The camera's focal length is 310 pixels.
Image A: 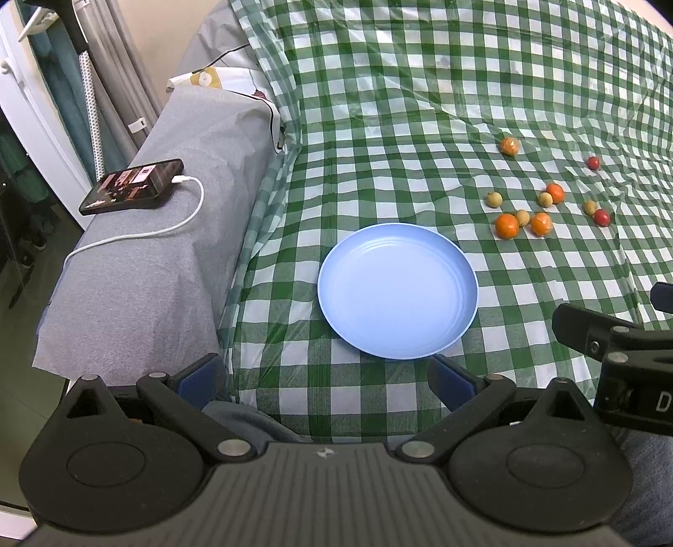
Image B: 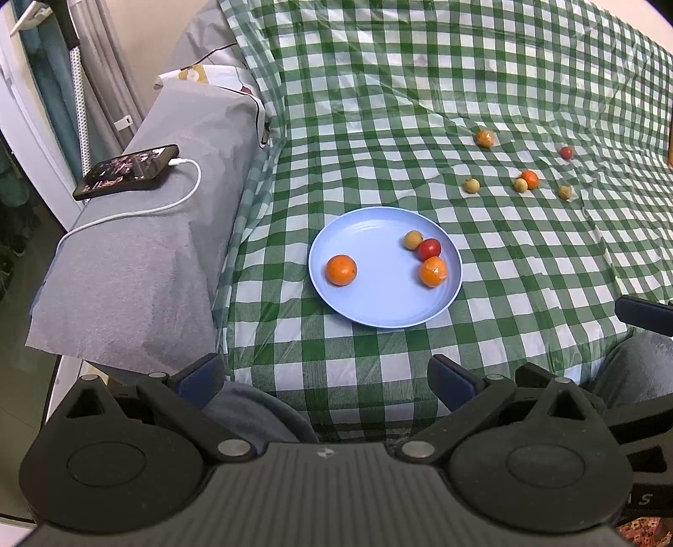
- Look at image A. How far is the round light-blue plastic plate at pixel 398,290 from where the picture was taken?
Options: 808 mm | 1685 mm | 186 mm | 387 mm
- 387 mm
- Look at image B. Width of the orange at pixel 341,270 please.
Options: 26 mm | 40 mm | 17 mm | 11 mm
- 40 mm
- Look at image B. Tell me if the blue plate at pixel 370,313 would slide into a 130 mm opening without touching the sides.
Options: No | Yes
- No
